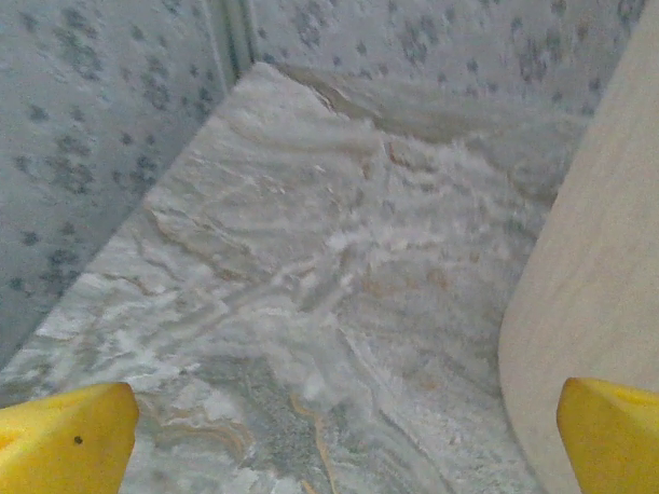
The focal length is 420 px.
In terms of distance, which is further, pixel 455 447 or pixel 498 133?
pixel 498 133

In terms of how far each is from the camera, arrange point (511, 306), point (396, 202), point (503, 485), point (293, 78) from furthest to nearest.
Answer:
point (293, 78) > point (396, 202) > point (511, 306) > point (503, 485)

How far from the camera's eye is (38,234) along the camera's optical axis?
12.00 inches

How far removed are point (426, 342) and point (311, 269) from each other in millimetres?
91

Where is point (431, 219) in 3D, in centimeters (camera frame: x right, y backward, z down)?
(7.7, -31.8, -2.1)

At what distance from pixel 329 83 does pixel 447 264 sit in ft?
0.795

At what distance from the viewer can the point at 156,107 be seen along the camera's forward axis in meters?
0.389

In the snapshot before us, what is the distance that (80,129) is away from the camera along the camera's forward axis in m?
0.316

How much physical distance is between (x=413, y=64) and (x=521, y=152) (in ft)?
0.508

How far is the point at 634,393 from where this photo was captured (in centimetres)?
7.9

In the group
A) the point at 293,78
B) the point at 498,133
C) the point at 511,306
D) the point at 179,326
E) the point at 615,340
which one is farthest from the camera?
the point at 293,78

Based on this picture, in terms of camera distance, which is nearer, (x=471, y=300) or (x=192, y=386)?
(x=192, y=386)

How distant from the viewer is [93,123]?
326mm

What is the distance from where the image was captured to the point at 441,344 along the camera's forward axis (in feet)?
0.844

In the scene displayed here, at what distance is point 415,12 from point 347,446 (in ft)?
1.246

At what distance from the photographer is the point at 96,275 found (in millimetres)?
296

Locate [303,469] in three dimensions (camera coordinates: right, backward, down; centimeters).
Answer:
(-1.3, -21.8, 11.5)

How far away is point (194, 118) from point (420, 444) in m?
0.379

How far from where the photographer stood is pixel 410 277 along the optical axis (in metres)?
0.287

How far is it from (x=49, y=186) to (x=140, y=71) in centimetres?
12.6

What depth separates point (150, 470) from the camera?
0.723ft

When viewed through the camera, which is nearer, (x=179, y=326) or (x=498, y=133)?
(x=179, y=326)

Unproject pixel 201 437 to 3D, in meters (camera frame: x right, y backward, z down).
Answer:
(-0.070, -0.230, 0.103)
